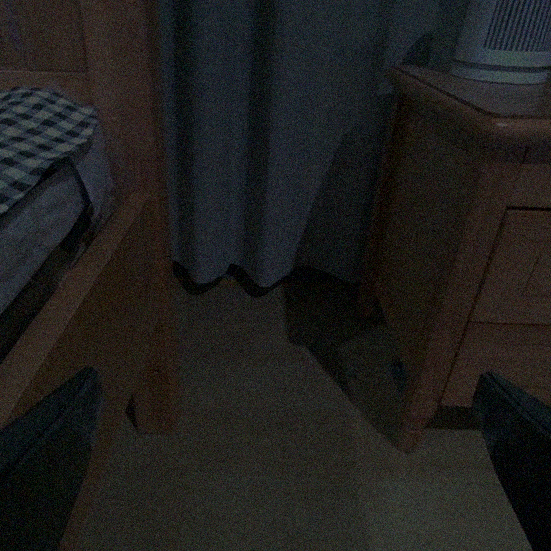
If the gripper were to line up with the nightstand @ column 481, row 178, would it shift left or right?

Right

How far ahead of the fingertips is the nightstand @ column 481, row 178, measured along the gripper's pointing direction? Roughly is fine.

366 mm

